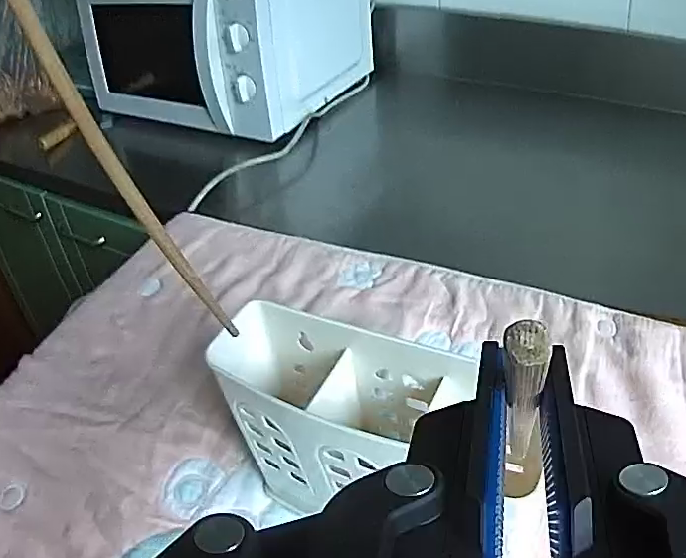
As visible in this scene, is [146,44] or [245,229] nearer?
[245,229]

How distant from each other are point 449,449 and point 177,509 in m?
0.399

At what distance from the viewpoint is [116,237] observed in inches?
35.48

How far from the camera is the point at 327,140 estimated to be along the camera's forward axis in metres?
0.879

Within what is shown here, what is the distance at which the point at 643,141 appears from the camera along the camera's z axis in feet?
2.589

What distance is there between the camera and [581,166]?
29.57 inches

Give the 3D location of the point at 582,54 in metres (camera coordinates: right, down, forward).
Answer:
(0.377, -0.365, 0.888)

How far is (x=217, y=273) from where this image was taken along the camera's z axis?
64.3 centimetres

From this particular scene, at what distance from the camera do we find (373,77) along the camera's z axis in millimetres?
1061

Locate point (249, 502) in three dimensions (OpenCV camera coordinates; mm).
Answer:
(-76, 164, 432)

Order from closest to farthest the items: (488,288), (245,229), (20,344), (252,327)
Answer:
(252,327)
(488,288)
(245,229)
(20,344)

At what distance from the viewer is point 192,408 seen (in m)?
0.506

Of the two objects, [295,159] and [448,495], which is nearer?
[448,495]

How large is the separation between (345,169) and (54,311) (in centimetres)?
81.5

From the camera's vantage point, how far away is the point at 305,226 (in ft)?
2.330

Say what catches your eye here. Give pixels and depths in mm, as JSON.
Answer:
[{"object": "steel counter", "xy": [616, 170], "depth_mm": 737}, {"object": "soft pink cloth", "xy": [139, 429], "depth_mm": 493}, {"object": "white slotted plastic caddy", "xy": [318, 399], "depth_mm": 342}]

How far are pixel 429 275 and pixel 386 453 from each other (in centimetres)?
32.1
